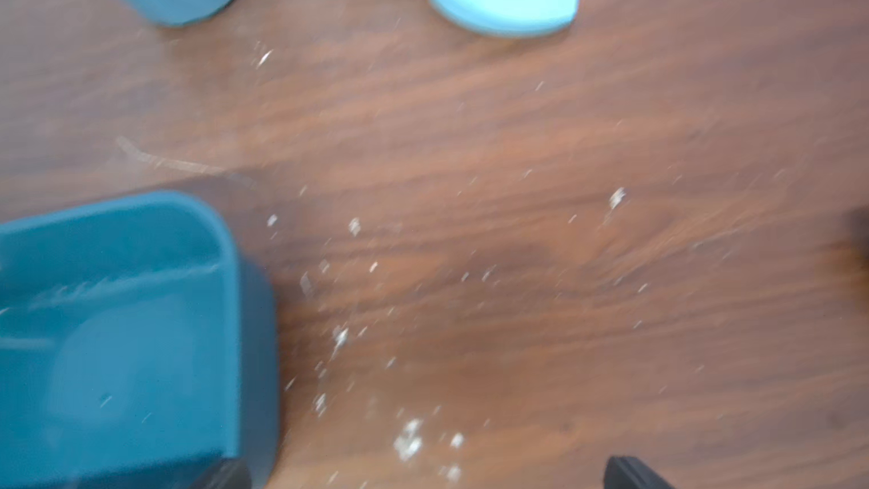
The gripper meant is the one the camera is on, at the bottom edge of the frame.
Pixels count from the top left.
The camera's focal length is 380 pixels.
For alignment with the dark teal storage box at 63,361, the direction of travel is left.
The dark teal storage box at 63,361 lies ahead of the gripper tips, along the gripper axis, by 132 millimetres.
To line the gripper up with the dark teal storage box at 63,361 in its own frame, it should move 226 millimetres left and 77 millimetres down.
